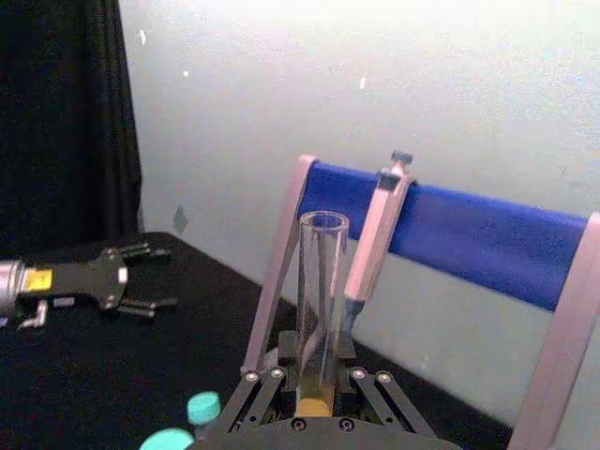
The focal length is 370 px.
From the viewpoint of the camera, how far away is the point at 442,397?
44.4cm

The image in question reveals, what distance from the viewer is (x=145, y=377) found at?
1.452 ft

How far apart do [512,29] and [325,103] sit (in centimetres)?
23.9

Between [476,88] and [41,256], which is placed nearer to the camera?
[476,88]

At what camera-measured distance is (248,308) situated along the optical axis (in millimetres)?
609

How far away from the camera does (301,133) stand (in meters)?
0.563

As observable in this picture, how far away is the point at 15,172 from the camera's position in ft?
2.698

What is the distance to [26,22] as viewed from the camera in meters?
0.778

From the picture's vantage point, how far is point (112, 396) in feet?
1.346

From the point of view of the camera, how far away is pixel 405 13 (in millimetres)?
417

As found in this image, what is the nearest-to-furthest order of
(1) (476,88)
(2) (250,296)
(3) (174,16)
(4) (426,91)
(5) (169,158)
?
(1) (476,88), (4) (426,91), (2) (250,296), (3) (174,16), (5) (169,158)

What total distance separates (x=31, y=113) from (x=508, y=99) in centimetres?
93.5

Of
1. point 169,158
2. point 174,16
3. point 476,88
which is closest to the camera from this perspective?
point 476,88

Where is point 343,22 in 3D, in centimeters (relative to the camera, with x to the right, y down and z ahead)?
(5.9, -26.2, 47.5)

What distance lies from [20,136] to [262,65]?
606 mm

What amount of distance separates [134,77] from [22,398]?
0.752 metres

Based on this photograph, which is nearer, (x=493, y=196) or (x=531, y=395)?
(x=531, y=395)

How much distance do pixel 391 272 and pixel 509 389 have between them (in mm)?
184

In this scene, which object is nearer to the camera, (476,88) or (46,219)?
(476,88)

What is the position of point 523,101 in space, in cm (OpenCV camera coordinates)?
(22.0, -12.0, 35.6)

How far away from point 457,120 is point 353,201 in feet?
0.499

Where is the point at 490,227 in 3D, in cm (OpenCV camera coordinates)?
(14.9, 0.2, 28.3)

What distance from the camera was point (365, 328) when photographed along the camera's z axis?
0.535 metres
